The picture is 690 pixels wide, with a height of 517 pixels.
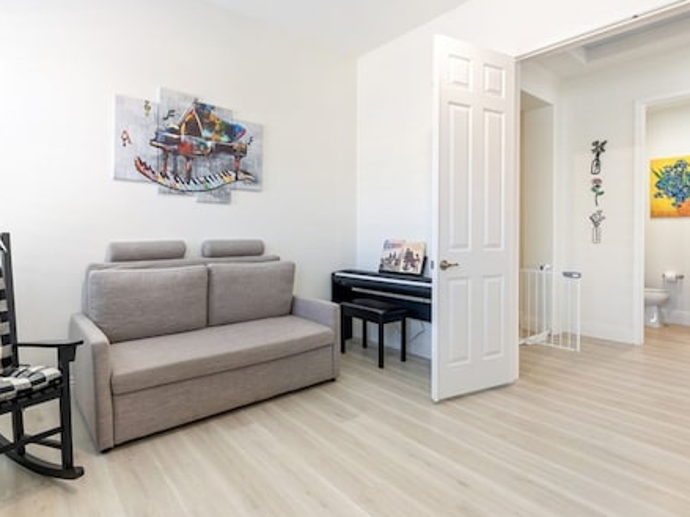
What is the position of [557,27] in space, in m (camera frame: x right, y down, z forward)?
(1.41, -1.56, 2.85)

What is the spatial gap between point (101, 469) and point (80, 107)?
226cm

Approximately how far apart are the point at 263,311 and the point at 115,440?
4.68 ft

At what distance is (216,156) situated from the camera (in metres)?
3.30

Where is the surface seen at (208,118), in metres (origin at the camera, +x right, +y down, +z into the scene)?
(-1.12, -1.14, 3.24)

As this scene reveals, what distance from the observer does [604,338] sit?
4.48m

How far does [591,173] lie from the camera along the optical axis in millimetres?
4588

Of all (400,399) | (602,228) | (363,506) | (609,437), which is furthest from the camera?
(602,228)

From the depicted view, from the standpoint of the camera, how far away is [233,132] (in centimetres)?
339

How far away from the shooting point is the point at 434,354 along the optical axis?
2.77 m

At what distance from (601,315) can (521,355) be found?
1.31 m

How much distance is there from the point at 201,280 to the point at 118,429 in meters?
1.14

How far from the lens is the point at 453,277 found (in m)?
2.83

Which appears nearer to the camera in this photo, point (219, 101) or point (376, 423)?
point (376, 423)

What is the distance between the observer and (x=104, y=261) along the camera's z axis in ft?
9.10

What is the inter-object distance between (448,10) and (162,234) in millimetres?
2983

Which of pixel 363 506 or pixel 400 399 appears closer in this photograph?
pixel 363 506

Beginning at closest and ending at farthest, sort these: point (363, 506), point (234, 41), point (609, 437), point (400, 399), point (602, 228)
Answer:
1. point (363, 506)
2. point (609, 437)
3. point (400, 399)
4. point (234, 41)
5. point (602, 228)

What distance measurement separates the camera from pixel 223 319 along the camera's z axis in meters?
3.06

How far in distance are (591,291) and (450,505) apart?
3643 mm

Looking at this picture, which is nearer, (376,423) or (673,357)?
(376,423)

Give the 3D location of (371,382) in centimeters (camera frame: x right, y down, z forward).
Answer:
(19, 95, 315)

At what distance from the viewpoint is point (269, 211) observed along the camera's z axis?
3.69m
